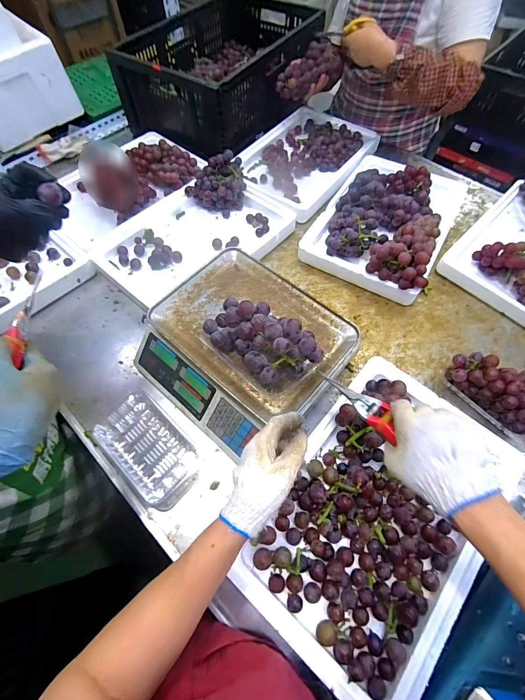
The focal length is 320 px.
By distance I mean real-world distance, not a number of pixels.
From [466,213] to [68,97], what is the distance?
4.344 feet

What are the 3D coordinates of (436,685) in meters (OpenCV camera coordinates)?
(0.220, 0.424, 0.399)

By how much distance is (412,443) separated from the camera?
0.337 meters

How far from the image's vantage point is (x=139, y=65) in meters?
0.899

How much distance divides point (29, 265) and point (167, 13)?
1.029 metres

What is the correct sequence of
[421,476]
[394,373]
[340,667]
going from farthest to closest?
1. [394,373]
2. [340,667]
3. [421,476]

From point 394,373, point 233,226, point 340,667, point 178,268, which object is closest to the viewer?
point 340,667

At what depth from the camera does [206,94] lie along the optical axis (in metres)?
0.841

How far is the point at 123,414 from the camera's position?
1.950 feet

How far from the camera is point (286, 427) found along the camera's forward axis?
0.400 m

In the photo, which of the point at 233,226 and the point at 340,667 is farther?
the point at 233,226

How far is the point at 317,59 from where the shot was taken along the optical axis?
3.038 ft

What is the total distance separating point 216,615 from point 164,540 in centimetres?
13.1

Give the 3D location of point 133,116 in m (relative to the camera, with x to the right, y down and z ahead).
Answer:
(-0.435, -0.786, 1.061)

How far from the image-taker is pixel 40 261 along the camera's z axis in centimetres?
78.3

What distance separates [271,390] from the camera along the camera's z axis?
1.700ft

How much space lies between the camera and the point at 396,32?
841 millimetres

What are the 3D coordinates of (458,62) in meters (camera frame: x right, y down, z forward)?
(0.470, -0.688, 0.755)

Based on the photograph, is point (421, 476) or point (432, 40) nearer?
point (421, 476)

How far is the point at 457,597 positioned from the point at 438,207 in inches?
33.60

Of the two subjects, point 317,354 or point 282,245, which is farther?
point 282,245

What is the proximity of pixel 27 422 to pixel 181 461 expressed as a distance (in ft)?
0.968

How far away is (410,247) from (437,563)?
585 millimetres
